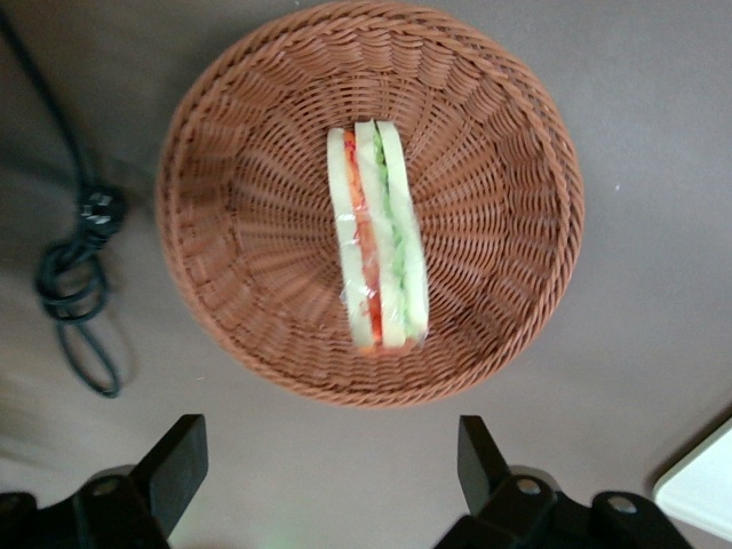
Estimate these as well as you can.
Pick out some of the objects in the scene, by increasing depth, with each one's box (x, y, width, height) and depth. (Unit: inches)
- wrapped sandwich: [327, 121, 102, 234]; 10.5 in
- brown wicker basket: [158, 2, 425, 405]; 13.9 in
- black power cable: [0, 8, 127, 390]; 15.6 in
- white plastic object: [653, 417, 79, 125]; 18.2 in

